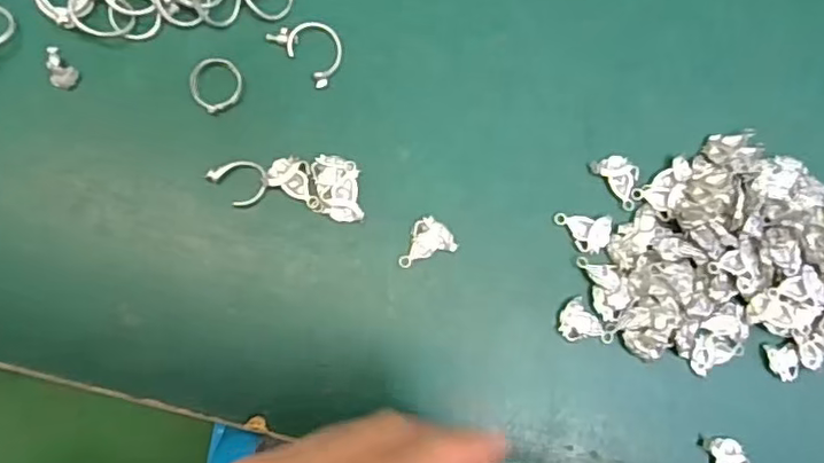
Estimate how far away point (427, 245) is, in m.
0.255
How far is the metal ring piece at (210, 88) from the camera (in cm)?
25.5
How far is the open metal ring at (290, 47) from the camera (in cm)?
26.2
